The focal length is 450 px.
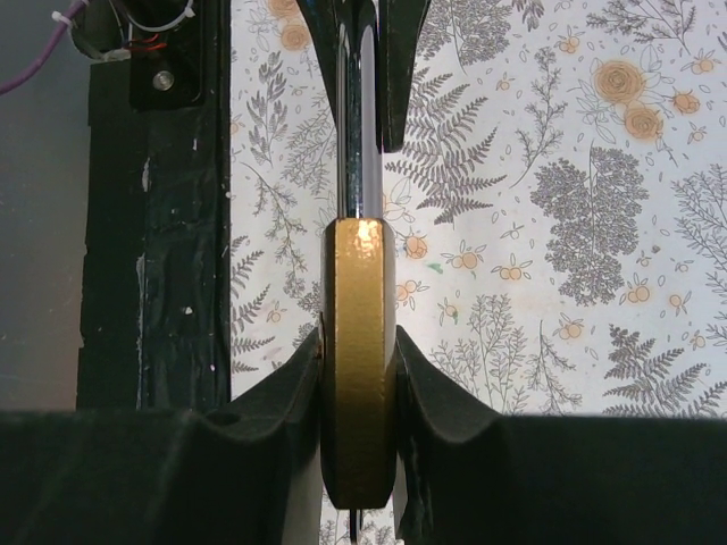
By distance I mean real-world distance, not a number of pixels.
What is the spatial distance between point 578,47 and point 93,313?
1.550 ft

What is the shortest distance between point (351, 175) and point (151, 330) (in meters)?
0.34

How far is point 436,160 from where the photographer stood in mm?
371

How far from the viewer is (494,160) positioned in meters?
0.37

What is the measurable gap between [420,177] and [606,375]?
208mm

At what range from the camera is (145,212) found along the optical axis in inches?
15.32

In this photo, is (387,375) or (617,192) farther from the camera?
(617,192)

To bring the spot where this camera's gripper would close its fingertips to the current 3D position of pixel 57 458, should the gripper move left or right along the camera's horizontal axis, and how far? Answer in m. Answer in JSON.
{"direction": "left", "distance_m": 0.021}

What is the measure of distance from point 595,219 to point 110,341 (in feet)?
1.34

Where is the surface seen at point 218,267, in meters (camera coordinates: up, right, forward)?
(0.009, -0.123, 0.376)

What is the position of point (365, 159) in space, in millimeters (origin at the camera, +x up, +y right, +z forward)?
(25, 0, 94)

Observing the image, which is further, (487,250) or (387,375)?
(487,250)

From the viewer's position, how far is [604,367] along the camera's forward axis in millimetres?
330

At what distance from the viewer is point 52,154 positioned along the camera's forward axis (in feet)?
1.34

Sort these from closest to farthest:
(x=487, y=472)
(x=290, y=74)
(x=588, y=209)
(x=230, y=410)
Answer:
(x=487, y=472) → (x=230, y=410) → (x=588, y=209) → (x=290, y=74)

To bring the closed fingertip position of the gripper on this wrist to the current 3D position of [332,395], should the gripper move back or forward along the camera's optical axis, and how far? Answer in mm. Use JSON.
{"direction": "back", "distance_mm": 68}

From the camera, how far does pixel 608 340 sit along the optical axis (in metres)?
0.33

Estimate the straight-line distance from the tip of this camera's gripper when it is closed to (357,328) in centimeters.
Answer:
7.0

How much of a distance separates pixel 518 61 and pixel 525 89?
2.7 cm

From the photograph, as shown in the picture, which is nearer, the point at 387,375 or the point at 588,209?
the point at 387,375

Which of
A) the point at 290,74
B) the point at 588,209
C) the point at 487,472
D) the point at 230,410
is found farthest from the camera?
the point at 290,74

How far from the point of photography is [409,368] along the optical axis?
0.340 feet

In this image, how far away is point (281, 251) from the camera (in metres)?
0.37

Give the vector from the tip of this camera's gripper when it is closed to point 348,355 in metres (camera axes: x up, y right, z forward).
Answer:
(0.005, -0.001, -0.070)

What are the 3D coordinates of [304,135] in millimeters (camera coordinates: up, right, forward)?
(123, -51, 387)

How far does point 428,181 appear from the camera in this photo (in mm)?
369
